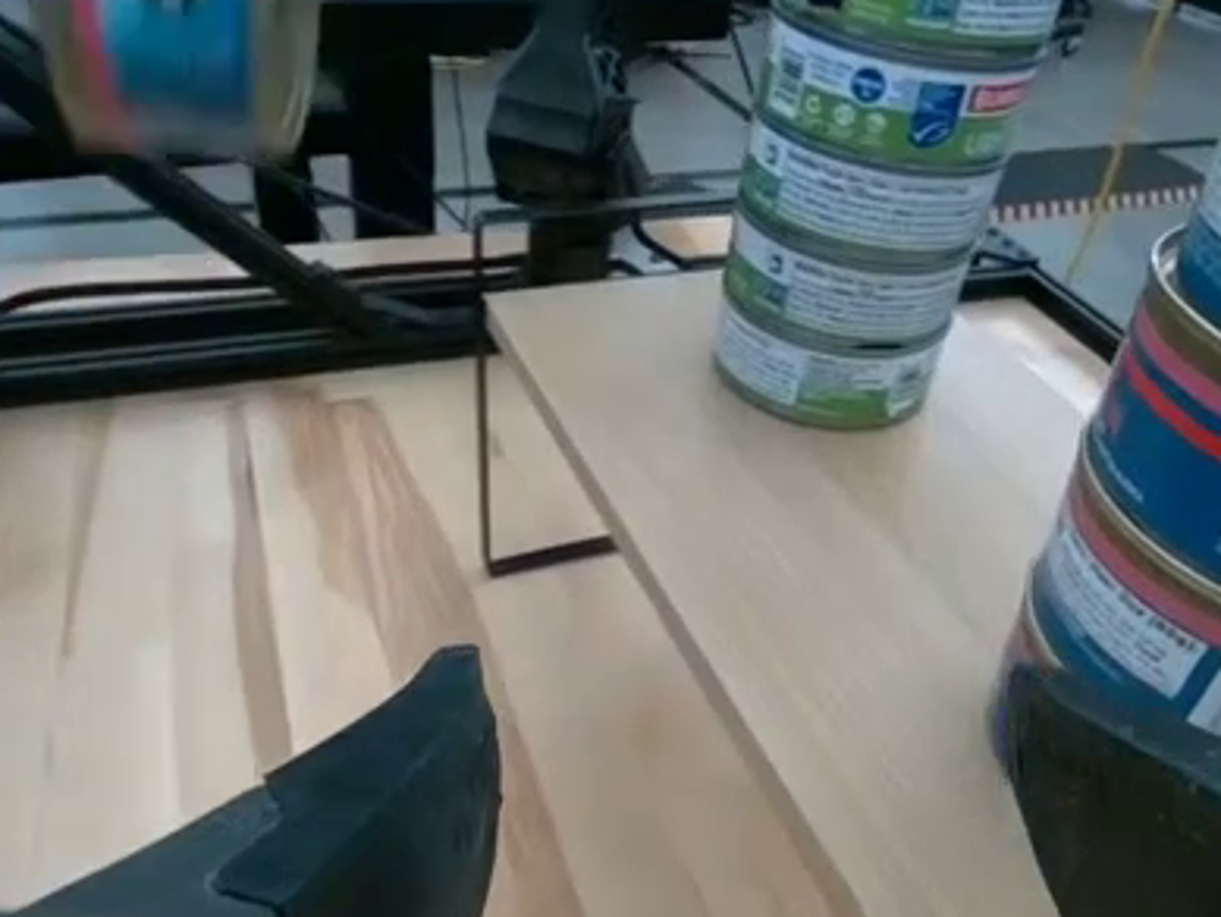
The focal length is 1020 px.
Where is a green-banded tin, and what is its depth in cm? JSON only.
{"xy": [889, 108], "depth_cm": 29.2}
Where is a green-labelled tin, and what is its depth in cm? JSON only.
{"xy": [827, 296], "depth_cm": 33.2}
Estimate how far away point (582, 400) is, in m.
0.362
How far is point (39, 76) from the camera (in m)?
0.476
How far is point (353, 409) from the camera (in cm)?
59.7
